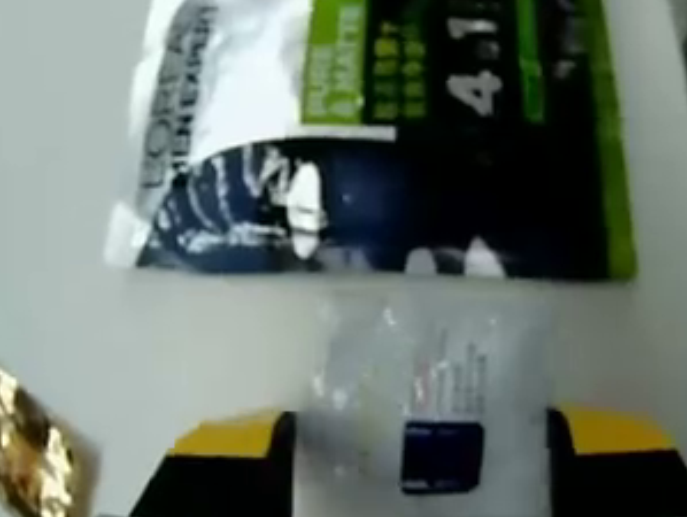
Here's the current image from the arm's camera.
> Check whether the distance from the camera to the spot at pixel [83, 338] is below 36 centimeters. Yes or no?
Yes
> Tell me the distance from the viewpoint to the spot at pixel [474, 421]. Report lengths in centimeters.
The depth is 12.4 centimeters.
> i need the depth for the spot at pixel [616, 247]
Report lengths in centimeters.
The camera is 12.0 centimeters from the spot at pixel [616, 247].
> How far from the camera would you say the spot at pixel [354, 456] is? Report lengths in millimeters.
It's 128 millimeters away.
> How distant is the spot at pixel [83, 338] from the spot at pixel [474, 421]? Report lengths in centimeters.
It comes to 12.5 centimeters.
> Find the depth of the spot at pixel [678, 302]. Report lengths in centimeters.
Looks like 11.6 centimeters.
